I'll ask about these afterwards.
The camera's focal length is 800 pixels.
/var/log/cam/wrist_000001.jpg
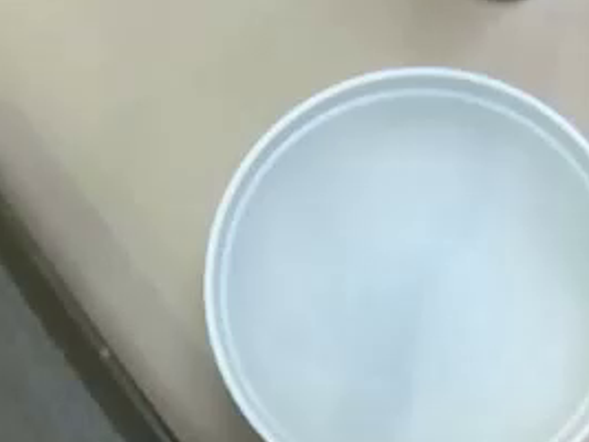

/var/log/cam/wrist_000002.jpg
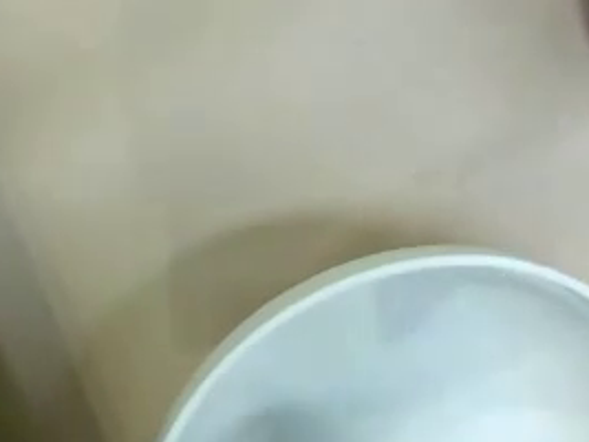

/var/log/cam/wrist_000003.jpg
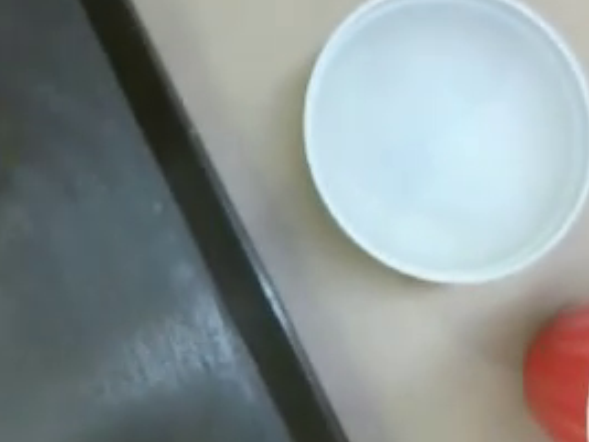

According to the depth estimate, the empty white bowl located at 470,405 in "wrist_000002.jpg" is 18.3 cm from the camera.
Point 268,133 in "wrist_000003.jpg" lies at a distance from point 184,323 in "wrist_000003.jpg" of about 8.2 cm.
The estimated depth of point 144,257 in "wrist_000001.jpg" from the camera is 24.6 cm.
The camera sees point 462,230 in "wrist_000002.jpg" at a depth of 19.4 cm.
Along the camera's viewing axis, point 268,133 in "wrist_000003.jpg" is 31.7 cm out.
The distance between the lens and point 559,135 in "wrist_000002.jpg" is 19.8 cm.
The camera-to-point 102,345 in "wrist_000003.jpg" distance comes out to 29.0 cm.
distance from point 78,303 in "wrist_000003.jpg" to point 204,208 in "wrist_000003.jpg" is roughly 5.9 cm
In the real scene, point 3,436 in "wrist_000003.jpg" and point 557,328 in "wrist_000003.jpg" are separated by 21.8 cm, point to point.
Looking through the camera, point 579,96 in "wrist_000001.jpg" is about 26.9 cm away.
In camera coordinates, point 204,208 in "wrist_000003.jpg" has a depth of 28.9 cm.
